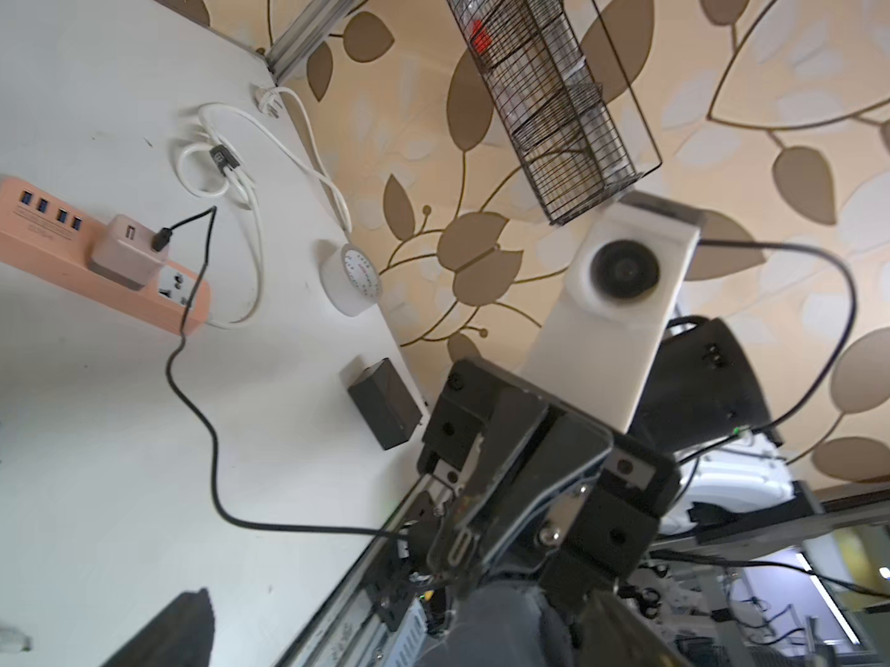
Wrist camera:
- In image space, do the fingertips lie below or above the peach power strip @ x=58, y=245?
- below
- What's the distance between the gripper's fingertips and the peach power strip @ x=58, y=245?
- 0.354 m
